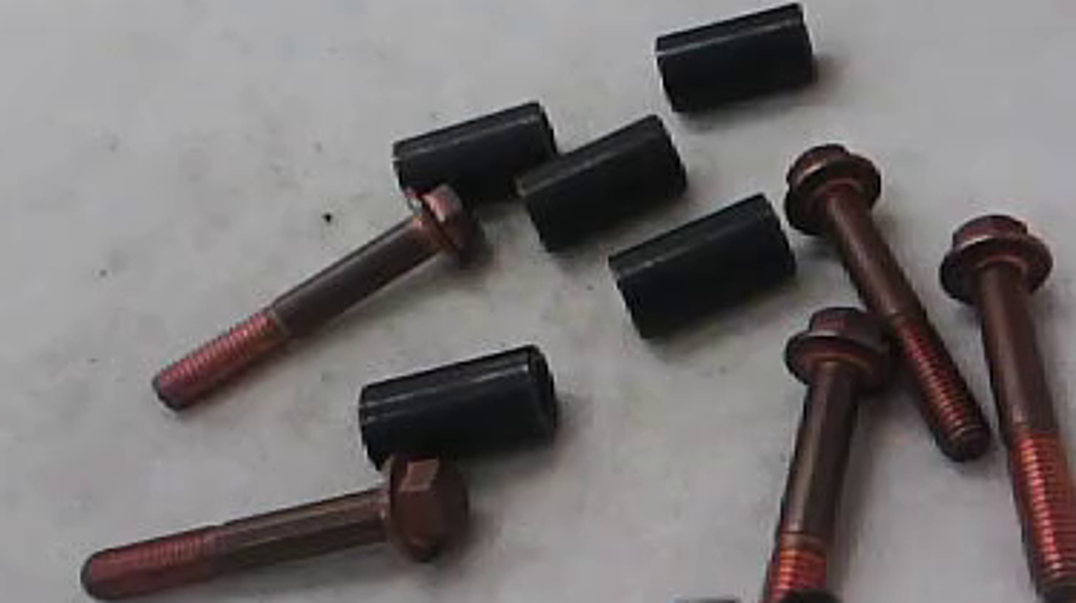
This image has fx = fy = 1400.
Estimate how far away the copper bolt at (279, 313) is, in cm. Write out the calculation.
True size ≈ 7.2 cm
Edge pixels: (155, 379), (468, 214)
Size in the image = sqrt((468 - 155)^2 + (379 - 214)^2) = 354 px
Distance from the camera = focal length * true size / size in the image = 1400 * 7.2 / 354 = 28.5 cm
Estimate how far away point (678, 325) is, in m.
0.28
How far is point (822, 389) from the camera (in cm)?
24.4
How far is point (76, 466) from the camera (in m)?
0.29
